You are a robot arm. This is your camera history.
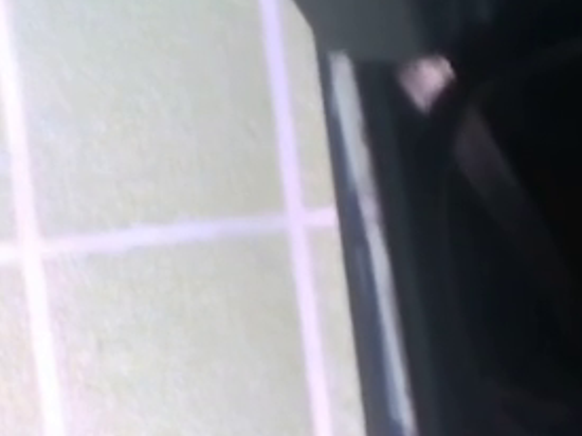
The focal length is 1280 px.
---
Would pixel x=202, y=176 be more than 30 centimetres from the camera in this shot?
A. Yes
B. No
B
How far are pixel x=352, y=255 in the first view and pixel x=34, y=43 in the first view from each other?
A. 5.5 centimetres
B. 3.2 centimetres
A
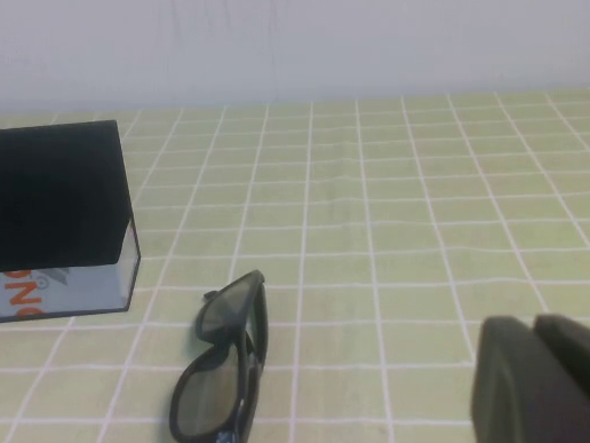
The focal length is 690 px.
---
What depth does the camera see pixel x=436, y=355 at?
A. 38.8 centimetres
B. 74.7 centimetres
A
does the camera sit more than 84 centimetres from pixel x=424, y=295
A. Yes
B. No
B
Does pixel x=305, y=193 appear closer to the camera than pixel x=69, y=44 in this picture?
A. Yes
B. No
A
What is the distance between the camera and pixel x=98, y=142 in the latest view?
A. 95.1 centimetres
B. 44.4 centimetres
B
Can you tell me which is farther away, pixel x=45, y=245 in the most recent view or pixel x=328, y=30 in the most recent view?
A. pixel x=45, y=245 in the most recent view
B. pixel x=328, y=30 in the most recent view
B
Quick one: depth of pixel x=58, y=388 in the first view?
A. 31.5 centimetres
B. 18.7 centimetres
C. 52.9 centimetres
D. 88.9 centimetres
B
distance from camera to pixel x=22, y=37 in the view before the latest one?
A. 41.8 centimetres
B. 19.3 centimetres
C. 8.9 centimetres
B
